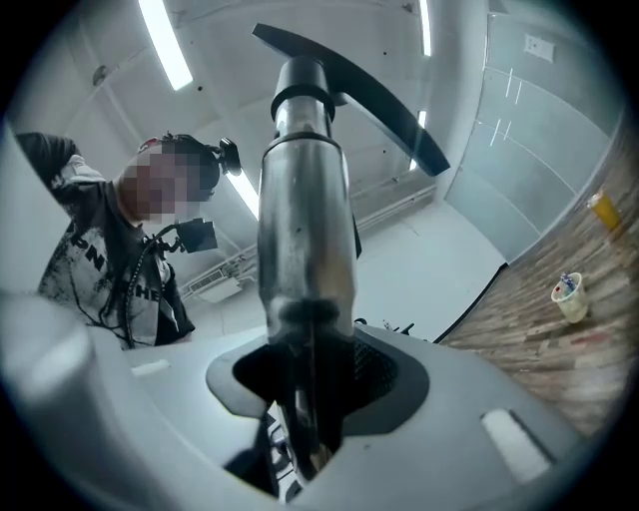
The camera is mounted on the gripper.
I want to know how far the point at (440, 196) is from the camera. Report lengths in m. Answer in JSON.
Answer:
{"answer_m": 3.19}
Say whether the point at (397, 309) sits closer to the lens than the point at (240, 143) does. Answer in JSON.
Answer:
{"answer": false}
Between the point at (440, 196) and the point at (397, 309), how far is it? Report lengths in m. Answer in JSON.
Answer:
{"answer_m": 3.12}
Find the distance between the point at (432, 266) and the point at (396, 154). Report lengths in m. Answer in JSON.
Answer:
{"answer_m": 2.73}
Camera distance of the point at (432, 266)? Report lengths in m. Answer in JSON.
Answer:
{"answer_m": 2.64}
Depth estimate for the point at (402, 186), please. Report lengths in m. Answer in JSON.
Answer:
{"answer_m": 3.58}
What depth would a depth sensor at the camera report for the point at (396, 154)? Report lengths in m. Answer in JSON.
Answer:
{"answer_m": 3.06}
